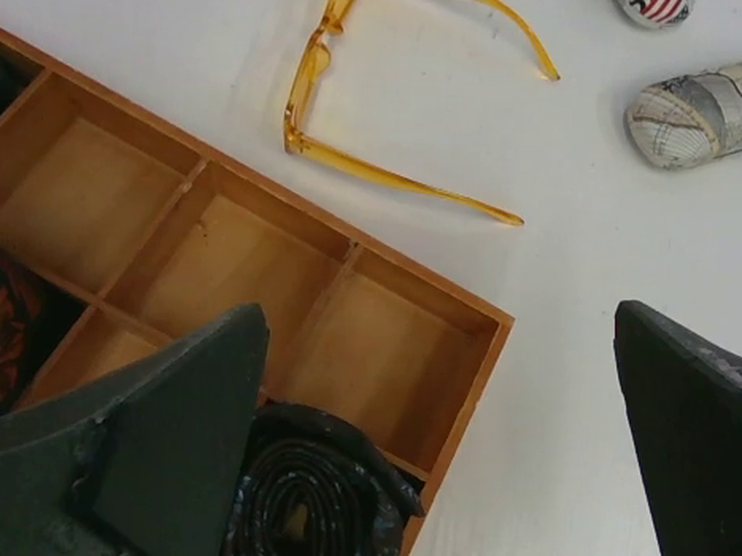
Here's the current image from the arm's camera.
How far should you strafe to line up with the wooden tray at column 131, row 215? Measure in centimetres.
left: 16.2

How far ahead of the fingertips is the wooden tray, measured along the gripper's pointing direction? Measure in centimetres.
13.4

